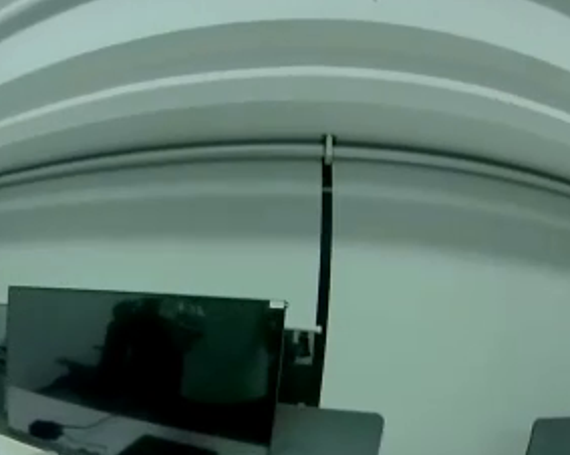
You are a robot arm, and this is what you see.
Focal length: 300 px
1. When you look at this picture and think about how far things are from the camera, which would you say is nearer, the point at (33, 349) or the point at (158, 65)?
point at (33, 349)
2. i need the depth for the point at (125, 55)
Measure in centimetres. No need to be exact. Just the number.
92
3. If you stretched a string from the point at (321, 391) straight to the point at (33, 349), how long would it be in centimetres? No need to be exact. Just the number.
79
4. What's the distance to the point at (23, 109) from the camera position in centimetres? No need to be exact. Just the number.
101
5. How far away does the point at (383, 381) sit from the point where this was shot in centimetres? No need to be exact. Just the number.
85
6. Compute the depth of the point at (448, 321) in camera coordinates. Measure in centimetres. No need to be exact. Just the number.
91
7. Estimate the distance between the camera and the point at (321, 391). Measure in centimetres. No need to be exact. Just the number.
84
